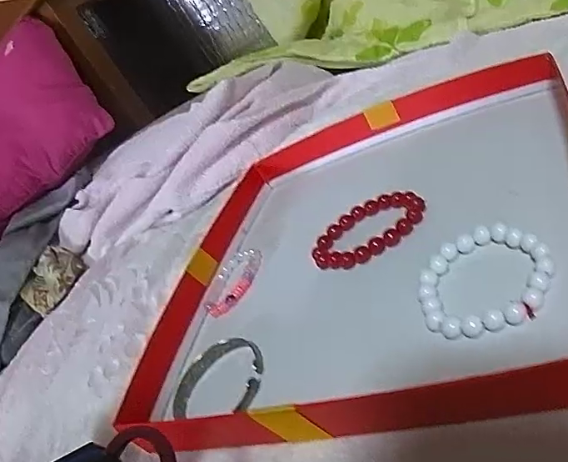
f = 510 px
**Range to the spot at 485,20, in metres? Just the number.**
0.559

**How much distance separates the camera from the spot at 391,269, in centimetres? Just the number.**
26.7

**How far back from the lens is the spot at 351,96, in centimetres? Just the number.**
60.3

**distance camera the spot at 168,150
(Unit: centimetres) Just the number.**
66.6

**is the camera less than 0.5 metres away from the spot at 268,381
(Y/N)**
Y

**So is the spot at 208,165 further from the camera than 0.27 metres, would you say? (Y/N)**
Y

